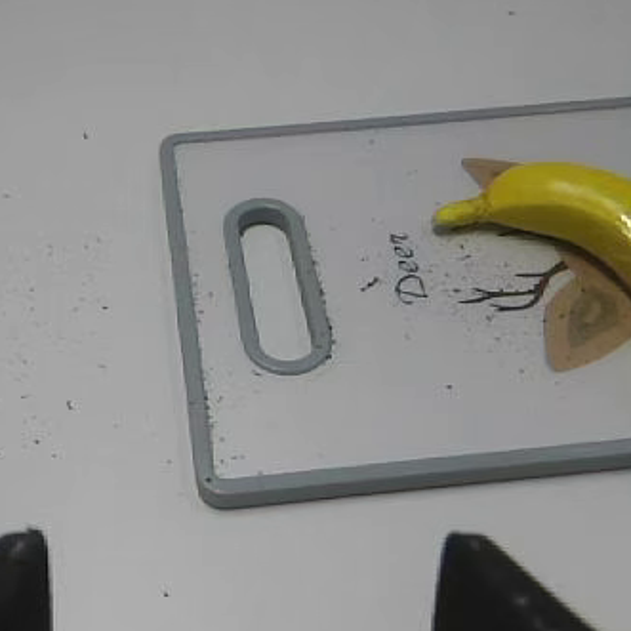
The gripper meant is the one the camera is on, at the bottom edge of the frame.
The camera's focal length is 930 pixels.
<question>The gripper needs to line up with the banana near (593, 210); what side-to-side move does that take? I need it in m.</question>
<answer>right 0.163 metres</answer>
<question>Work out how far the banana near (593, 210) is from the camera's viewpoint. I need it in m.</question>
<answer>0.425 metres</answer>
